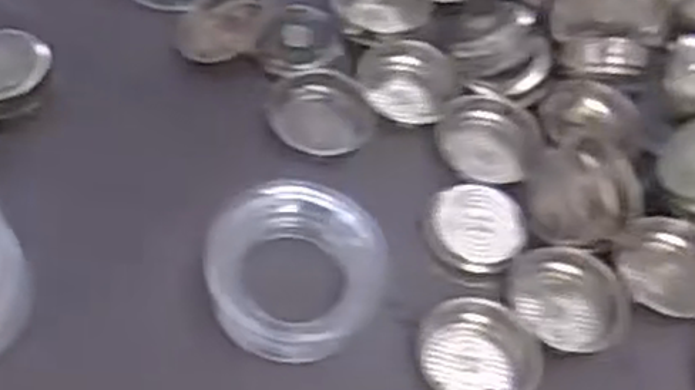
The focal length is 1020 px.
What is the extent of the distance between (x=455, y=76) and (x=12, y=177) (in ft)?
0.674

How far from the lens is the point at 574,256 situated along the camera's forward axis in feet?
1.425

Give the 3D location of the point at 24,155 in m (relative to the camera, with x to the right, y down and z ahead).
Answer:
(-0.140, -0.017, 0.431)

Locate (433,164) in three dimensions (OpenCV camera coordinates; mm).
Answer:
(37, -14, 455)

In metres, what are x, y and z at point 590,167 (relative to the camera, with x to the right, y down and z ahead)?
(0.102, -0.012, 0.455)

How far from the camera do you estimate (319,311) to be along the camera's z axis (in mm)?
408

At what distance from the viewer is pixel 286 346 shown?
0.403 metres

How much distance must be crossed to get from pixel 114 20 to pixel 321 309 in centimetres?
18.1

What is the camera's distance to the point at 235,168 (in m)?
0.443

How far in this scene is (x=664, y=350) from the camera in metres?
0.429

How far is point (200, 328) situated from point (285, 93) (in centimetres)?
11.7

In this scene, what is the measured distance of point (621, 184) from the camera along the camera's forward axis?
45.3 cm

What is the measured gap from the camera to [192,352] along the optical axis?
0.403 m

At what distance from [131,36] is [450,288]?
0.189 meters

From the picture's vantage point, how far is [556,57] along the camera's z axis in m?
0.479

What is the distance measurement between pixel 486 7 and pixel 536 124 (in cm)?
7.9

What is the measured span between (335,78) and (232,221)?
0.099 meters

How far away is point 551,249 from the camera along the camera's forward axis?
1.421 feet
